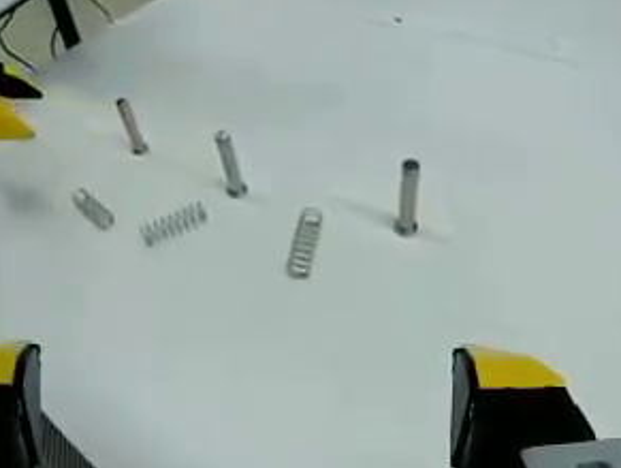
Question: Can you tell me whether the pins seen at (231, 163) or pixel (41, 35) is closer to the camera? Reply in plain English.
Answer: The nearer to the camera, of the pins seen at (231, 163) and pixel (41, 35), is the pins seen at (231, 163).

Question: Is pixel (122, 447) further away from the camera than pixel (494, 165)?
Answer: No

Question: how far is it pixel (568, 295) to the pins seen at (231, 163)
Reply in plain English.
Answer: From pixel (568, 295) to the pins seen at (231, 163) it is 26.0 cm.

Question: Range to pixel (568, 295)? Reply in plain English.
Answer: Pixel (568, 295) lies at roughly 26.4 cm from the camera.

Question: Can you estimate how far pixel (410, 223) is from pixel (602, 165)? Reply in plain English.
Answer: As the crow flies, pixel (602, 165) to pixel (410, 223) is 19.7 cm.

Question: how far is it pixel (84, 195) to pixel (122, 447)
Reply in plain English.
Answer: A string stretched from pixel (84, 195) to pixel (122, 447) would measure 23.4 cm.

